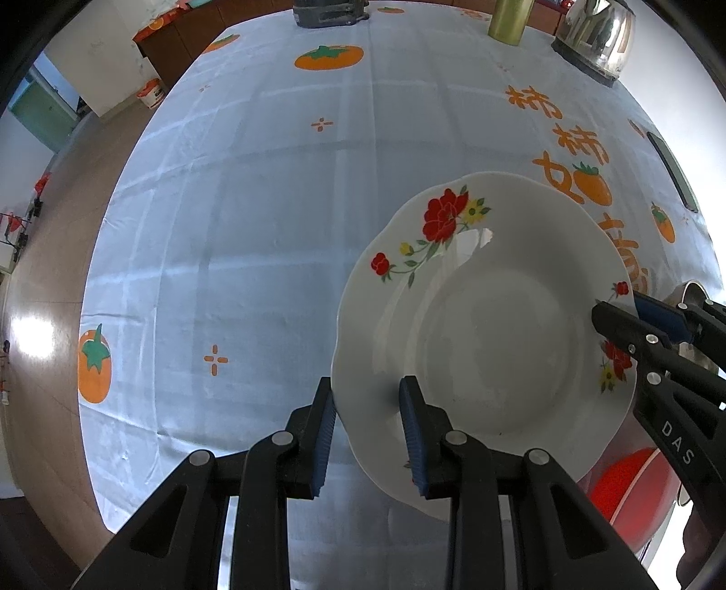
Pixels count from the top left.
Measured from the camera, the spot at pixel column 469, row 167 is 19.4 cm away.
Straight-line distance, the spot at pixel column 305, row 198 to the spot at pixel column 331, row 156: 4.6 cm.
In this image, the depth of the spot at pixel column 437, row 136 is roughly 20.2 cm.
